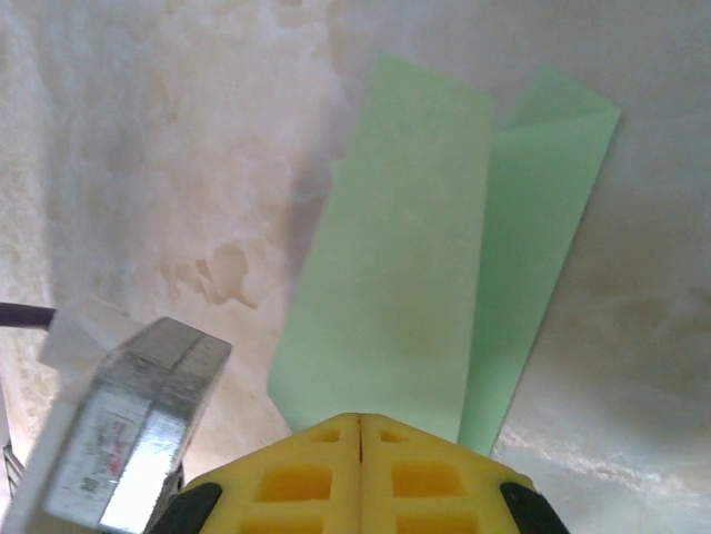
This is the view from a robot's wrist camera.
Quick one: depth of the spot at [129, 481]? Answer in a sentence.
The distance between the lens and the spot at [129, 481] is 0.103 m.
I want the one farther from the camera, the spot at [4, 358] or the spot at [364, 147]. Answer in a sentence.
Looking at the spot at [4, 358] and the spot at [364, 147], the one further back is the spot at [4, 358].
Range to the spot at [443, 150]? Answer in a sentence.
The camera is separated from the spot at [443, 150] by 0.111 m.
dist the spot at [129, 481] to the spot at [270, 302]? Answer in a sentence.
From the spot at [129, 481] to the spot at [270, 302] it is 0.081 m.
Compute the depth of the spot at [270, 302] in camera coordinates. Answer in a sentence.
The image puts the spot at [270, 302] at a depth of 0.171 m.
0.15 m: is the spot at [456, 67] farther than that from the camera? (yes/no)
No.
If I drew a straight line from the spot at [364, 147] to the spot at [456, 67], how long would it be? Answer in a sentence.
The Euclidean distance from the spot at [364, 147] to the spot at [456, 67] measures 0.033 m.
